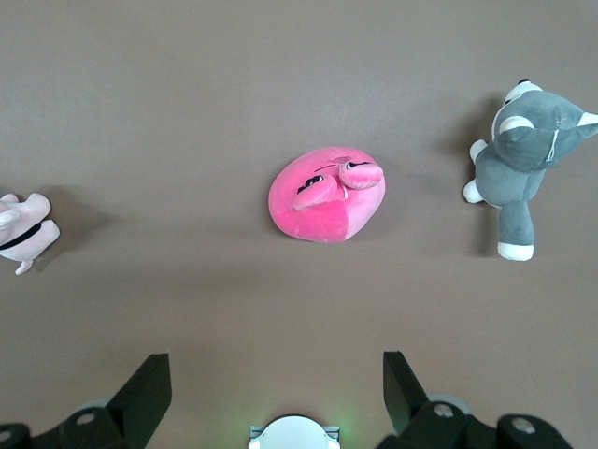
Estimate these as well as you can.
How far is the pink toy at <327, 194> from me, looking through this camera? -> 0.492 meters
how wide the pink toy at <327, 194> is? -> 0.182 meters
